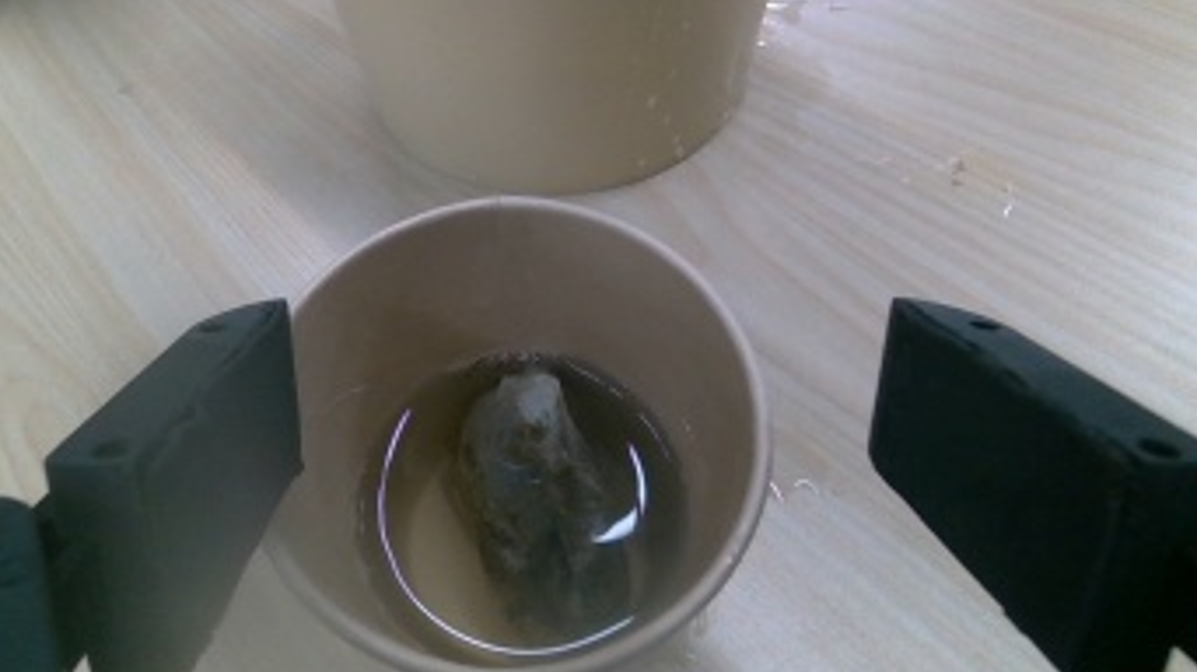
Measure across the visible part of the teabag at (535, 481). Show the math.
Actual size ≈ 4.7 cm
Opposite edges: (498, 388), (594, 628)
Size in pixels = √((594 - 498)² + (628 - 388)²) = 258 px
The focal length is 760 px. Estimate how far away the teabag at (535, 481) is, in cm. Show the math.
Depth = focal length · actual size / size in pixels = 760 · 4.7 / 258 = 13.8 cm
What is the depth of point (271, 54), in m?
0.292
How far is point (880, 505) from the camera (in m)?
0.176
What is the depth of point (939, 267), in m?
0.213
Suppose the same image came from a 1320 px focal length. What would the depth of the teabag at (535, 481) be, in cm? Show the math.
Depth = focal length · actual size / size in pixels = 1320 · 4.7 / 258 = 24.0 cm
